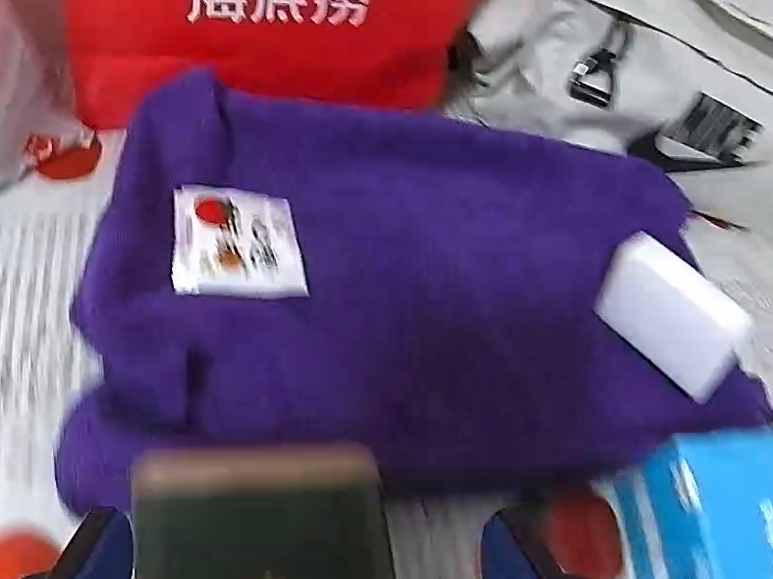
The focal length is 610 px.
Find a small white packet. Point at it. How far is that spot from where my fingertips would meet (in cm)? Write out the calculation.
Where the fingertips would meet: pixel (306, 518), depth ~ 13.1 cm
Small white packet: pixel (237, 244), depth ~ 28.5 cm
Ahead = object depth - fingertip depth = 28.5 - 13.1 = 15.4 cm
Right of the fingertips ~ -3.4 cm
Down from the fingertips ~ -9.1 cm
Straight-line distance = sqrt(ahead**2 + right**2 + down**2) = sqrt(15.4**2 + (-3.4)**2 + (-9.1)**2) = 18.2 cm
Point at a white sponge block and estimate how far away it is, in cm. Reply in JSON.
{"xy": [672, 315], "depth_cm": 27.4}
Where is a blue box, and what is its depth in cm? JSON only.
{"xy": [721, 544], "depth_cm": 19.9}
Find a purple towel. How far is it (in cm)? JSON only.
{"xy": [397, 289], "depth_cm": 29.8}
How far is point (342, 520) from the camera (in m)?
0.18
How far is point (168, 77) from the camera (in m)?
0.30
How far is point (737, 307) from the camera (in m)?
0.26
